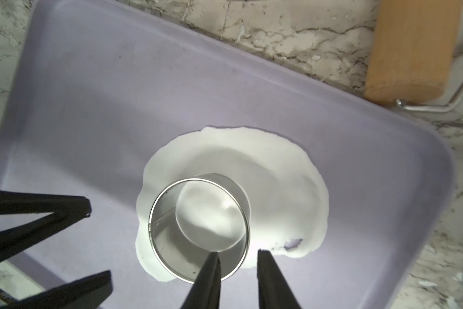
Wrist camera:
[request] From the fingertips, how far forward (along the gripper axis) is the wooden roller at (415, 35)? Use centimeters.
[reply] 6
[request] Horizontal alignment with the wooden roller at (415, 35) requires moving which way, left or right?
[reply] right
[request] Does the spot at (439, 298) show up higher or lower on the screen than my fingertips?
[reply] lower
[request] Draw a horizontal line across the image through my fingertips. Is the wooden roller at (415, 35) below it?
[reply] no
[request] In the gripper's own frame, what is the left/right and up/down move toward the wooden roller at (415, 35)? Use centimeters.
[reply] right by 11, then up by 10
